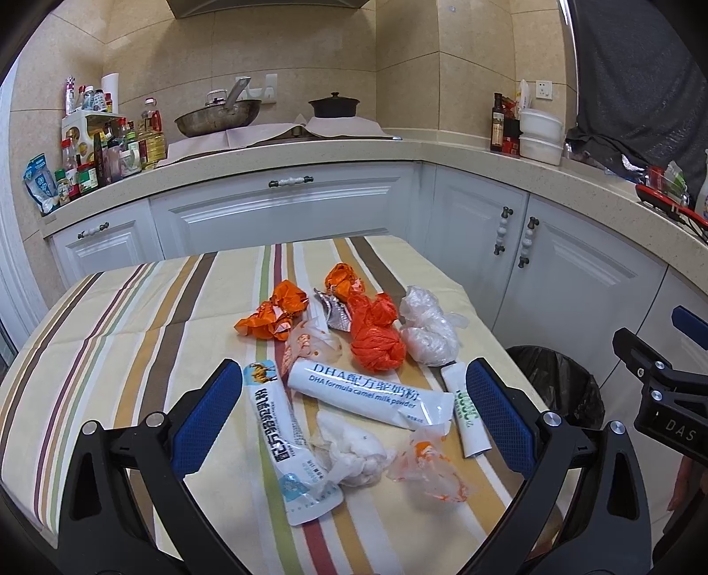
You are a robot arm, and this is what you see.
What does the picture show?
A black robotic gripper with blue pads reaches over a kitchen table covered with crumpled bags and empty wrappers.
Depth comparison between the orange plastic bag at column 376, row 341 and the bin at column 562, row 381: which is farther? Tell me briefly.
the bin
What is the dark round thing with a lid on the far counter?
It is a cooking pot.
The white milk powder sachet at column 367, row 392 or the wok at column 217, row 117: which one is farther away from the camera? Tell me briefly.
The wok lies farther out.
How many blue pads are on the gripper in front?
Two.
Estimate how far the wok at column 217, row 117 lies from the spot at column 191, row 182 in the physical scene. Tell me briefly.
Looks like 0.270 meters.
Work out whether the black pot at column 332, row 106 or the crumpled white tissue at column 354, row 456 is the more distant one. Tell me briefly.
The black pot is further away.
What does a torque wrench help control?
It helps control how tightly a bolt or nut is fastened.
